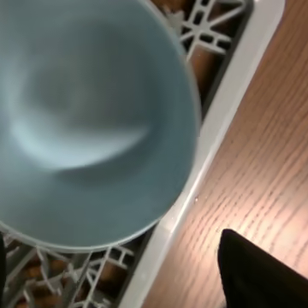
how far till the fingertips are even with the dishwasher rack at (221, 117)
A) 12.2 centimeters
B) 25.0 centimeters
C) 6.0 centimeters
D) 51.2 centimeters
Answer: A
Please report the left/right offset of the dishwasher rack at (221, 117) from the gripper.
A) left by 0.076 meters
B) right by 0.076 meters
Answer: B
